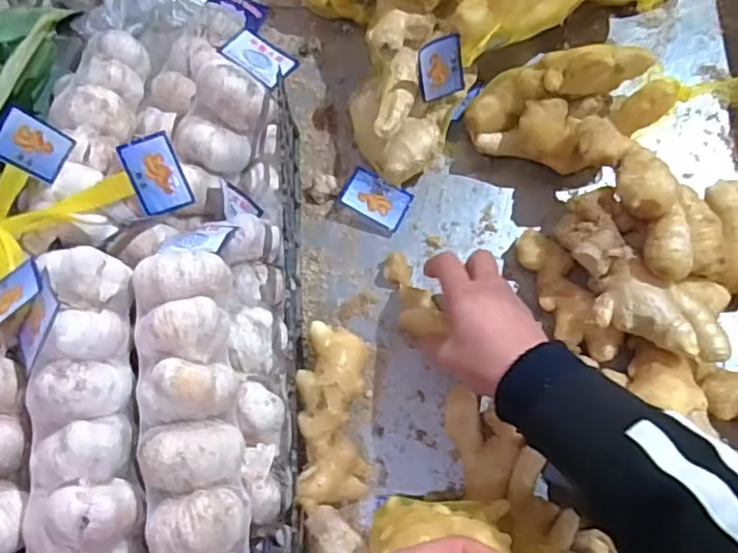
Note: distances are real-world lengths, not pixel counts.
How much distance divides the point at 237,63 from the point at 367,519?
1.288 feet

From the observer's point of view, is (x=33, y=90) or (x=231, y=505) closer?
(x=231, y=505)

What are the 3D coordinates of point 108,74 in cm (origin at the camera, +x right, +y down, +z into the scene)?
(-22.1, -17.2, 54.7)

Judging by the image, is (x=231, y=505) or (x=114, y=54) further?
(x=114, y=54)

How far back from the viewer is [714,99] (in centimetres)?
59.8

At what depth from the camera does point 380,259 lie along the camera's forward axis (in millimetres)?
583

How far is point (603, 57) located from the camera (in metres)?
0.512

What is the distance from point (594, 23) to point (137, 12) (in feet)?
1.484

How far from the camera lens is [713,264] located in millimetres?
509

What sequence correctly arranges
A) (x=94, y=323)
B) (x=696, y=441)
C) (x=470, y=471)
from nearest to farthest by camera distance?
(x=696, y=441)
(x=94, y=323)
(x=470, y=471)

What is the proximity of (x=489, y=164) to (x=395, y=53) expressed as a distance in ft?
0.449

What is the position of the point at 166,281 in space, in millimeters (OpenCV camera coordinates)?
(-131, 3, 418)

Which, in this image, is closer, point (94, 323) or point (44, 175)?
point (94, 323)

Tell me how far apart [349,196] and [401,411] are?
19.7 cm

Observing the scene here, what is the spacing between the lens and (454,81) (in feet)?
1.828

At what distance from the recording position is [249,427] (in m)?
0.431

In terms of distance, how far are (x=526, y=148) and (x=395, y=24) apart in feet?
0.507

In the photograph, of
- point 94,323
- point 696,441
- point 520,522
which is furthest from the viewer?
point 520,522

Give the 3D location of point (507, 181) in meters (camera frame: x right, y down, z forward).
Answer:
(0.130, -0.089, 0.606)

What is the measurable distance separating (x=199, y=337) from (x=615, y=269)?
318 mm

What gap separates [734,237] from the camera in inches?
20.91

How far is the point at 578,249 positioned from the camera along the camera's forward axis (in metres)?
0.508

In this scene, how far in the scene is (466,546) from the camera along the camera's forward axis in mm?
322
